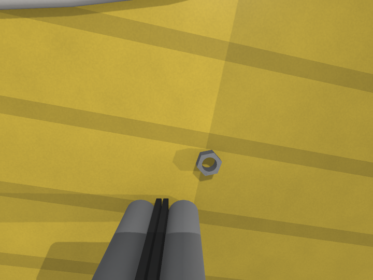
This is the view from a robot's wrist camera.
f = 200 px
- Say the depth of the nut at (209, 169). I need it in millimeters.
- roughly 89 mm
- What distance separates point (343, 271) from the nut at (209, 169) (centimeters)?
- roughly 9.9 cm
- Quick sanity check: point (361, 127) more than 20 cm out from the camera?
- no
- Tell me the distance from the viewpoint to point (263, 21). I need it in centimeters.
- roughly 7.8 cm
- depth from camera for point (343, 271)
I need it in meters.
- roughly 0.109 m
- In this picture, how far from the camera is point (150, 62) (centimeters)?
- roughly 8.0 cm
